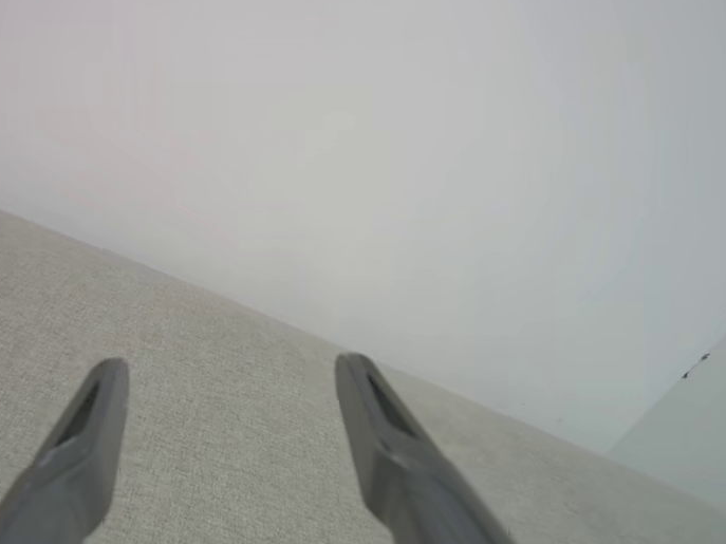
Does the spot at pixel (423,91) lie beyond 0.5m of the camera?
yes
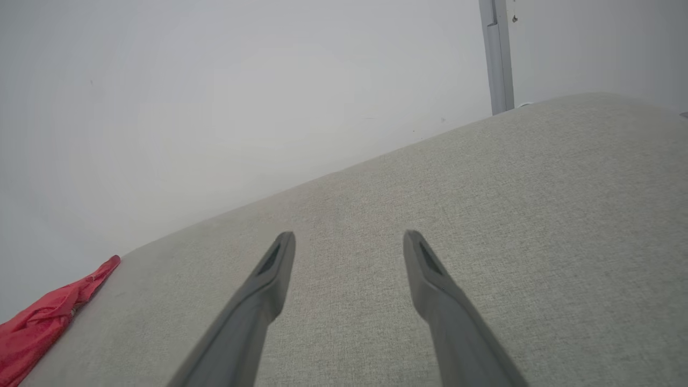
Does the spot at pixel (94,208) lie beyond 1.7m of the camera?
no
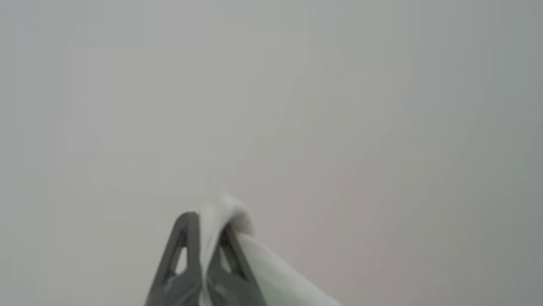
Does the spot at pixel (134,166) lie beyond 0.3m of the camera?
yes
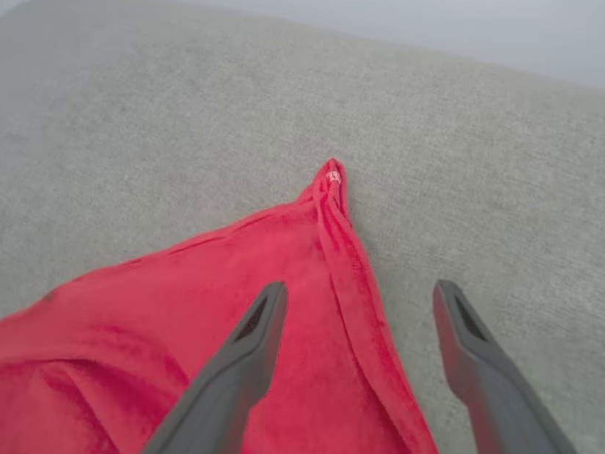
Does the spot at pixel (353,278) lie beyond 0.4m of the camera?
no
